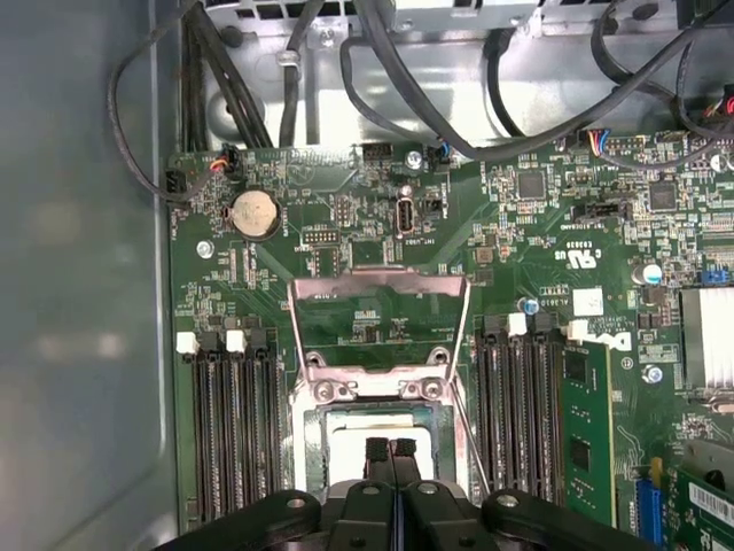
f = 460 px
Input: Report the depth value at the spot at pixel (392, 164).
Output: 0.203m
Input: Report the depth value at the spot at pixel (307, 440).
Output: 0.197m
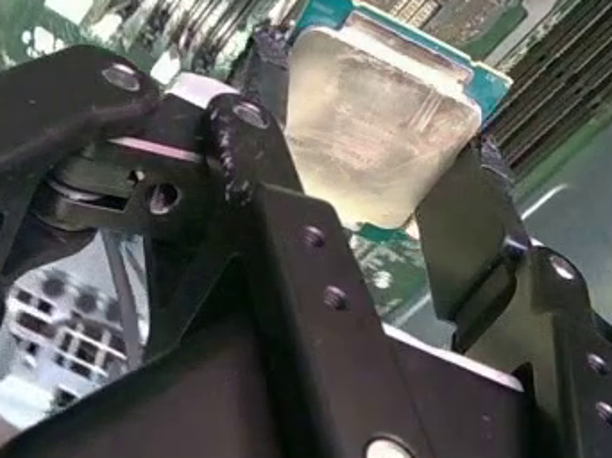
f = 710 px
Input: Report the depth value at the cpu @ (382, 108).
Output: 0.142m
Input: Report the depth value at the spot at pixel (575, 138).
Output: 0.270m
